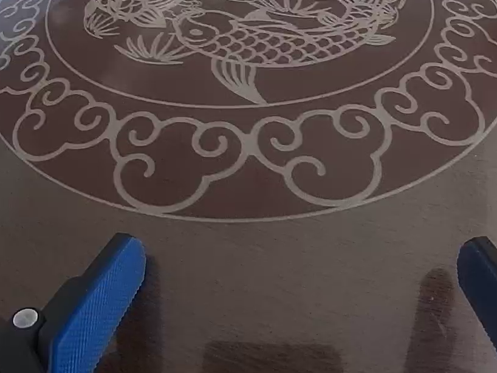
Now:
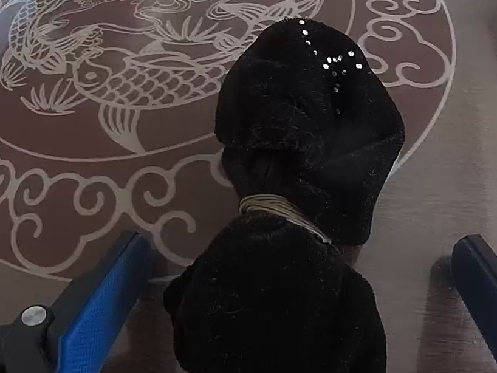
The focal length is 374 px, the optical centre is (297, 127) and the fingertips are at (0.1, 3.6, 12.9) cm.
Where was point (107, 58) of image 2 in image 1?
[210, 18]
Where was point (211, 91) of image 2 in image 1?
[323, 58]
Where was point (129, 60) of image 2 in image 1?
[236, 23]
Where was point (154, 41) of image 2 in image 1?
[258, 9]
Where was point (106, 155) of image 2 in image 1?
[224, 104]
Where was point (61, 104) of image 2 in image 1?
[166, 54]
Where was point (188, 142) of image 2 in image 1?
[308, 98]
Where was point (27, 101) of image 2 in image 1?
[123, 49]
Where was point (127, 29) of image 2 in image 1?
out of view
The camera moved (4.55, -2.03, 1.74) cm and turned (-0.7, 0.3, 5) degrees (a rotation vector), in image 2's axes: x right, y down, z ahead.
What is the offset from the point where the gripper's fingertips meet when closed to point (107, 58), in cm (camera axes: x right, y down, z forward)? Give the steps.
Match in image 1: (210, 18)
Lens distortion: too large to triangulate
Depth by eye: about 17.2 cm
Right of the camera: about -9.7 cm
Down from the camera: about -3.6 cm
Offset = (right, down, depth) - fingertips = (-9.7, -3.6, 17.2) - (0.1, 3.6, 12.9) = (-9.8, -7.2, 4.3) cm
Is that point where the fingertips would close? no
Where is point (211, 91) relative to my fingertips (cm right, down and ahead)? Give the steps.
Match in image 1: (323, 58)
Lens distortion: small
Without the rotation = (323, 58) rotated by (0.7, -0.3, -5) degrees = (315, 51)
Shift in x = 315 - 211 = 104 px
Pixels from centre = 315 - 297 = 18 px
Depth = (focal length * move right - pixels from centre * move ahead) / shift = (374 * 4.55 - 18 * 1.74) / 104 = (1701.7 - 31.32) / 104 = 1670.38 / 104 = 16.1 cm
Right of the camera = (x - centre x) * depth / focal length = (211 - 297) * 16.1 / 374 = -3.7 cm
Down from the camera = (y - centre y) * depth / focal length = (91 - 127) * 16.1 / 374 = -1.5 cm
Offset = (right, down, depth) - fingertips = (-3.7, -1.5, 16.1) - (0.1, 3.6, 12.9) = (-3.8, -5.1, 3.2) cm
Is that point where the fingertips would close? no
